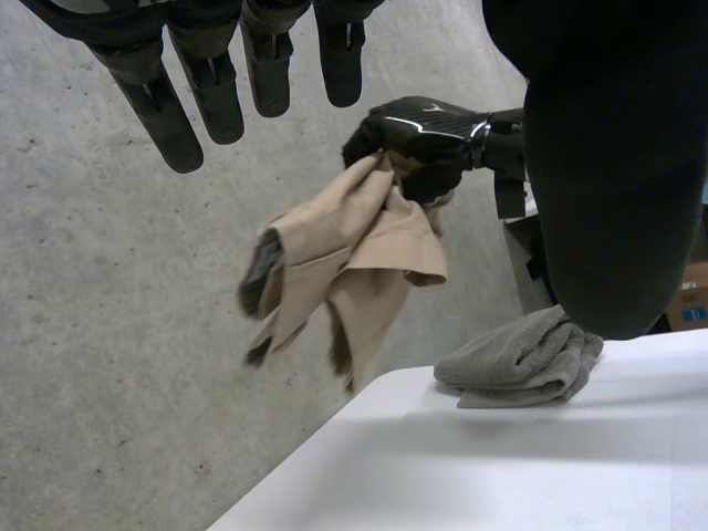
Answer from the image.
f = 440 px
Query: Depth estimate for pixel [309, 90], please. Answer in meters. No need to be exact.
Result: Depth: 1.01 meters.
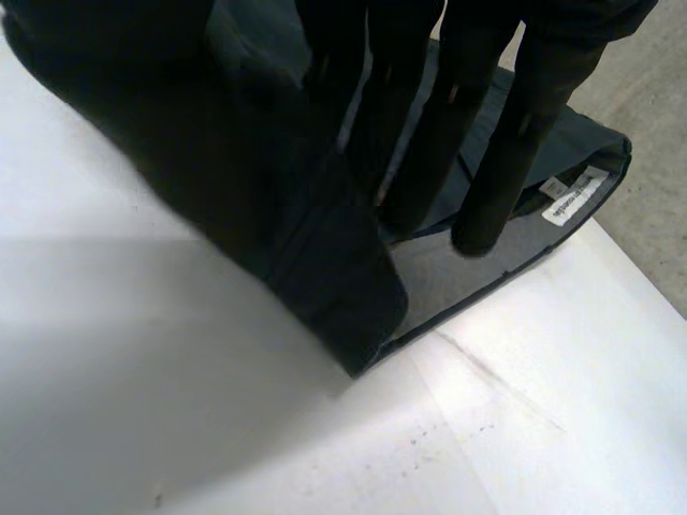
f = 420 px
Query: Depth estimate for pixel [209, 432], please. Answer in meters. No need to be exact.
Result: Depth: 0.11 meters.
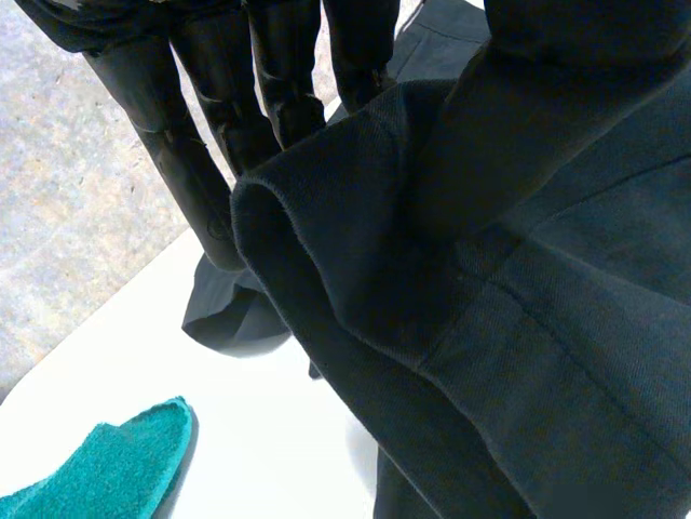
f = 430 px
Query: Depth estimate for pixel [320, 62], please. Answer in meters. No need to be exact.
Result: Depth: 0.71 meters.
